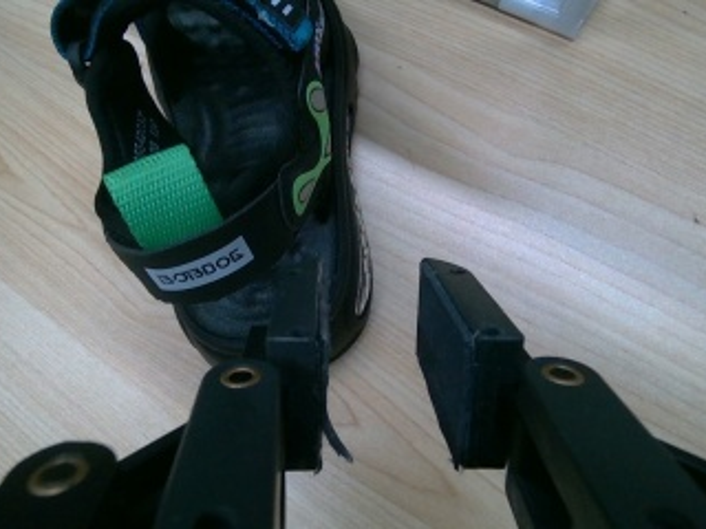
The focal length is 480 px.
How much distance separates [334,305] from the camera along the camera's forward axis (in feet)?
0.51

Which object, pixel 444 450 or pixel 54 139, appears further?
pixel 54 139

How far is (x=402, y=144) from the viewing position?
0.664ft

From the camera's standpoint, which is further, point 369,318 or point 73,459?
point 369,318

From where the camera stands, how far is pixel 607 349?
17.3cm

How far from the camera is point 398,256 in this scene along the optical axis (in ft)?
0.62

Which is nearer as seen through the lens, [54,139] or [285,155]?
[285,155]

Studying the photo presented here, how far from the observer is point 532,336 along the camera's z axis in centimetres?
17.6

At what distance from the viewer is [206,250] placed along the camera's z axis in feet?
0.36

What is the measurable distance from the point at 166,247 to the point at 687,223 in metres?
0.18

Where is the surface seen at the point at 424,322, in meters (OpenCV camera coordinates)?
(0.015, 0.012, 0.099)

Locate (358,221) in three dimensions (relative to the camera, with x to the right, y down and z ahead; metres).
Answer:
(0.002, -0.015, 0.172)

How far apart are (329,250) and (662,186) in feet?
0.43

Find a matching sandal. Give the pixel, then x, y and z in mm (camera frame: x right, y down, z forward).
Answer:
(219, 166), at (-50, -37, 178)

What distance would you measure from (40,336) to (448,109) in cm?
19.6

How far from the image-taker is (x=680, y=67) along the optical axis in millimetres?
201

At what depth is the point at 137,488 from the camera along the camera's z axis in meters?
0.06

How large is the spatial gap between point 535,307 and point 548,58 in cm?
10.9
